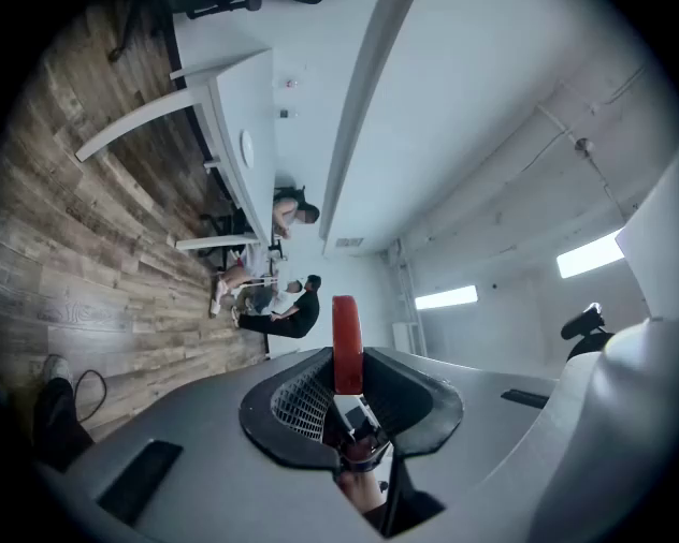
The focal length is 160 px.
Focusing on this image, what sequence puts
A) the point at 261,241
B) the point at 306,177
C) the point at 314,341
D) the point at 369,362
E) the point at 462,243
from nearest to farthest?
the point at 369,362 < the point at 261,241 < the point at 306,177 < the point at 462,243 < the point at 314,341

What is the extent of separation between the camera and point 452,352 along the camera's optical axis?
228.3cm

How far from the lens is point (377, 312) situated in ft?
11.952

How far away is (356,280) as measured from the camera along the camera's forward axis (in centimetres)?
381.0

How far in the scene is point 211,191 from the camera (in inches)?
53.57

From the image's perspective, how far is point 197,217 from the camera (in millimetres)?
1166

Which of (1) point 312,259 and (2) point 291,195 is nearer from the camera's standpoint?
(2) point 291,195

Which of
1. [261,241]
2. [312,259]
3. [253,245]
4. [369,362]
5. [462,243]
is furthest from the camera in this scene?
[312,259]

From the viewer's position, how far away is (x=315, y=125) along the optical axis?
1123 millimetres

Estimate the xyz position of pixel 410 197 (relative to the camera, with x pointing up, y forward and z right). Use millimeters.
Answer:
(1043, 2064, 1006)

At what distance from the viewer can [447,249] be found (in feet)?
7.688

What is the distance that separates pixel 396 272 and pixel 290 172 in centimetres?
308.9

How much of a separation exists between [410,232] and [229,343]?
3.419 meters

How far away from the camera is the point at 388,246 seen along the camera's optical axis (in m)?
3.770

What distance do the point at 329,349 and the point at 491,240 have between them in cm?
255.8

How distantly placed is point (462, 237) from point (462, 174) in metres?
0.924

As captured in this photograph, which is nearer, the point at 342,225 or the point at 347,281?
the point at 342,225

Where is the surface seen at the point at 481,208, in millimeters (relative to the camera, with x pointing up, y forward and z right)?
(813, 1605, 1829)

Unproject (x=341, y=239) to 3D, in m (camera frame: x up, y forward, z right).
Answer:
(0.625, 3.152, 0.031)

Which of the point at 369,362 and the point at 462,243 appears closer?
the point at 369,362

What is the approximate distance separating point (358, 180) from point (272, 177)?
964 mm

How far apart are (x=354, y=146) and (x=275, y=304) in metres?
2.454

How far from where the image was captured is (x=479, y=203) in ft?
4.959
